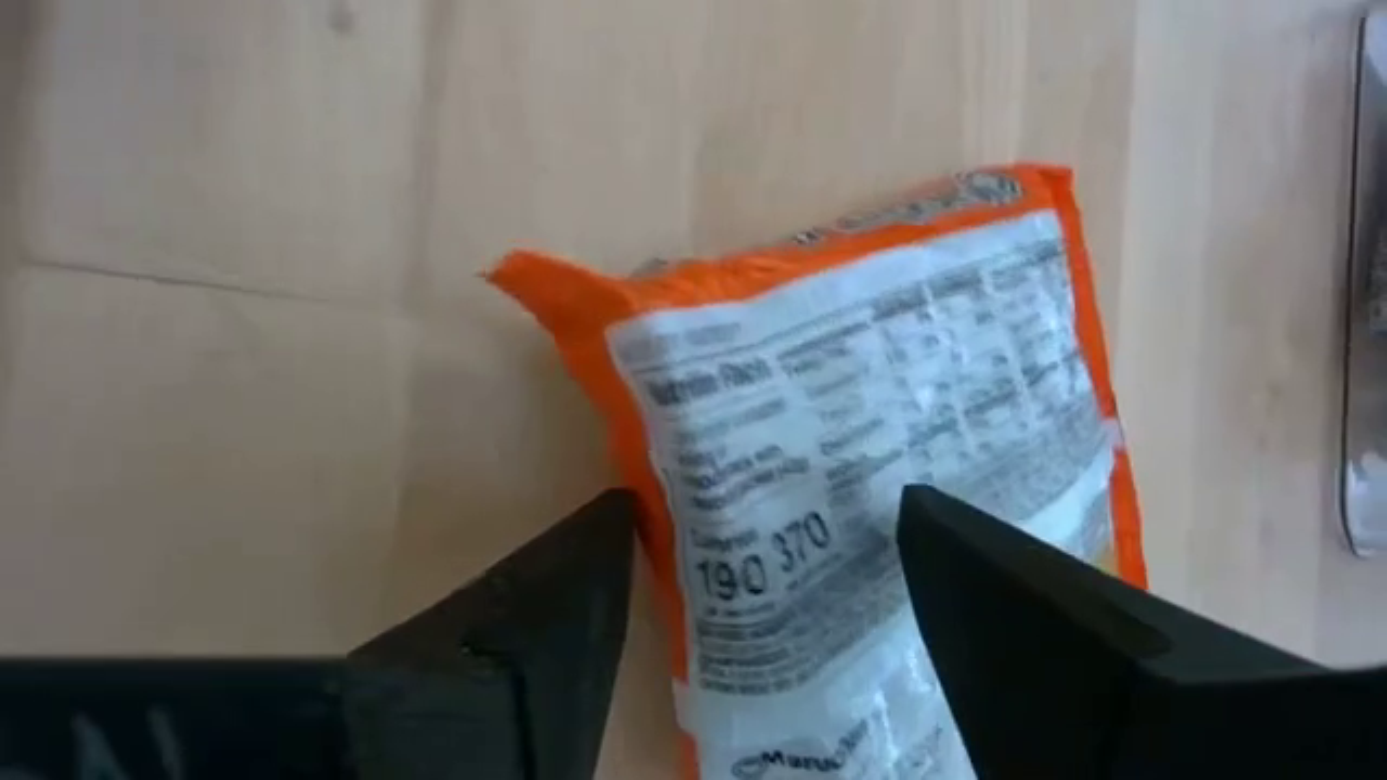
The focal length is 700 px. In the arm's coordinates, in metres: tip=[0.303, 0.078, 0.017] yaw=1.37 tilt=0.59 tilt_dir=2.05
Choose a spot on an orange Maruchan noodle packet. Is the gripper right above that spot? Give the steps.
Orange Maruchan noodle packet: at (870, 358)
Going straight down, the gripper lands at: (765, 512)
Offset right in the picture: about 0.015 m
Offset up in the picture: about 0.023 m
Picture right, in the arm's axes = (cos(yaw), sin(yaw)) = (cos(1.37), sin(1.37)) = (0.199, 0.980)
Picture up, in the arm's axes = (-sin(yaw), cos(yaw)) = (-0.980, 0.199)
Move = offset right * picture right + offset up * picture up = 0.015 * (0.199, 0.980) + 0.023 * (-0.980, 0.199) = (-0.020, 0.019) m
Target = tip + move = (0.303, 0.078) + (-0.020, 0.019) = (0.283, 0.097) m
Distance to move = sqrt((-0.020)^2 + 0.019^2) = 0.028 m
Lined up (within 0.02 m)? 0.028 >= 0.02, so no
